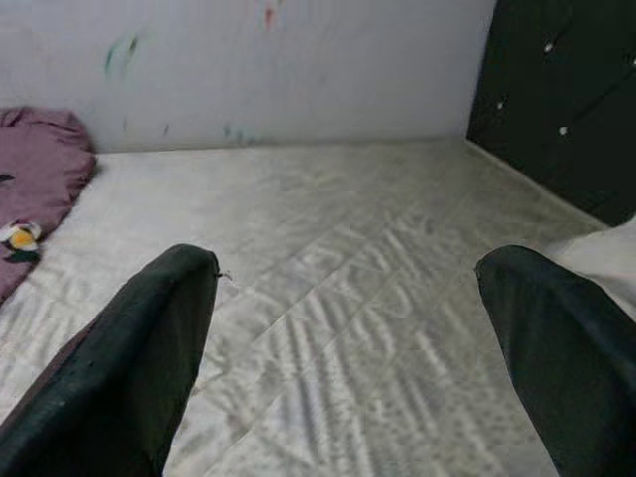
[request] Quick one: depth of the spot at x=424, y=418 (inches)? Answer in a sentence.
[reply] The camera is separated from the spot at x=424, y=418 by 20.1 inches.
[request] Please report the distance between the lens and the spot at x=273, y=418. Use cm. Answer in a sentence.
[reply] In this image, the depth of the spot at x=273, y=418 is roughly 50.6 centimeters.
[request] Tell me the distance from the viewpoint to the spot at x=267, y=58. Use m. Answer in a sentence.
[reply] Relative to the camera, the spot at x=267, y=58 sits at a depth of 1.197 meters.
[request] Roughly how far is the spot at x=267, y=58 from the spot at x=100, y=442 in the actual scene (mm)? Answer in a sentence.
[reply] The vector from the spot at x=267, y=58 to the spot at x=100, y=442 has a length of 1270 millimeters.
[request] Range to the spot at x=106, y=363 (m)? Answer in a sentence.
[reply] The spot at x=106, y=363 has a depth from the camera of 0.061 meters.
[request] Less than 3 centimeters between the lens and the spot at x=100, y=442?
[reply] Nope
